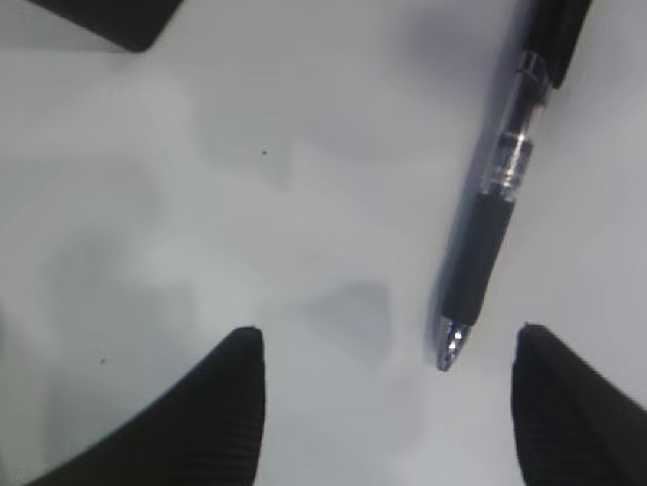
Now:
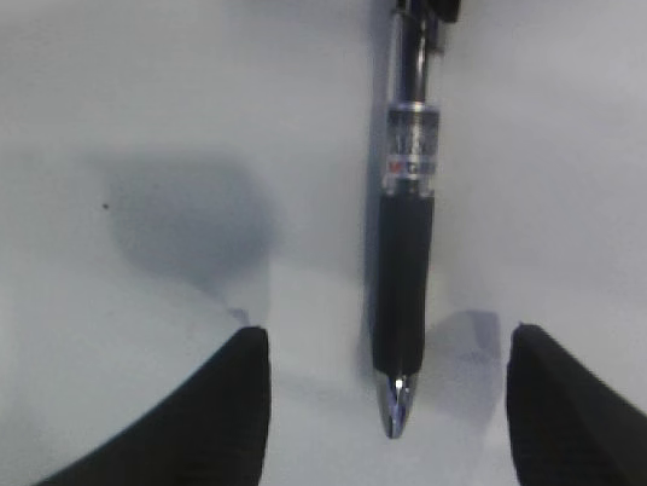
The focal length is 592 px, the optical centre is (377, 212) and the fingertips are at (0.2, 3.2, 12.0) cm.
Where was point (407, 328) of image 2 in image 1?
[475, 289]
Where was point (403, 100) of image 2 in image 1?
[512, 131]
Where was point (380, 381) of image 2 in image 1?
[444, 324]
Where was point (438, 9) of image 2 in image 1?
[551, 75]
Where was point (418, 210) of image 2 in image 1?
[502, 209]
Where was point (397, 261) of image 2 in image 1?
[479, 240]
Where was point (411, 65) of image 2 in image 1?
[523, 108]
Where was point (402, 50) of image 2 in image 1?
[519, 96]
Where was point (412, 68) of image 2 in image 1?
[523, 110]
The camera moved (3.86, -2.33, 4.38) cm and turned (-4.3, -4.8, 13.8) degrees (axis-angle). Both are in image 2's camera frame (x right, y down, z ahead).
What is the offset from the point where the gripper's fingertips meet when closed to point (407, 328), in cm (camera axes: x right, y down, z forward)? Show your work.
Same point in image 1: (475, 289)
Lens distortion: small
With the camera's turn undone = (475, 289) rotated by (4.3, 4.8, -13.8) degrees = (536, 214)
Disparity in x = 536 - 407 = 129 px
Pixels from centre = 536 - 377 = 159 px
Depth = (focal length * move right - pixels from centre * move ahead) / disparity = (592 * 3.86 - 159 * 4.38) / 129 = (2285.12 - 696.42) / 129 = 1588.7 / 129 = 12.3 cm
Right of the camera = (x - centre x) * depth / focal length = (407 - 377) * 12.3 / 592 = 0.6 cm
Down from the camera = (y - centre y) * depth / focal length = (328 - 212) * 12.3 / 592 = 2.4 cm
From the fingertips = (right, down, depth) - fingertips = (0.6, 2.4, 12.3) - (0.2, 3.2, 12.0) = (0.4, -0.8, 0.3) cm
Between the fingers? maybe
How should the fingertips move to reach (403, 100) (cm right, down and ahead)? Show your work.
Same point in image 1: (512, 131)
Lens distortion: small
With the camera's turn undone = (512, 131) rotated by (4.3, 4.8, -13.8) degrees = (538, 46)
Disparity in x = 538 - 403 = 135 px
Pixels from centre = 538 - 377 = 161 px
Depth = (focal length * move right - pixels from centre * move ahead) / disparity = (592 * 3.86 - 161 * 4.38) / 135 = (2285.12 - 705.18) / 135 = 1579.94 / 135 = 11.7 cm
Right of the camera = (x - centre x) * depth / focal length = (403 - 377) * 11.7 / 592 = 0.5 cm
Down from the camera = (y - centre y) * depth / focal length = (100 - 212) * 11.7 / 592 = -2.2 cm
From the fingertips = (right, down, depth) - fingertips = (0.5, -2.2, 11.7) - (0.2, 3.2, 12.0) = (0.3, -5.4, -0.3) cm
Between the fingers? no
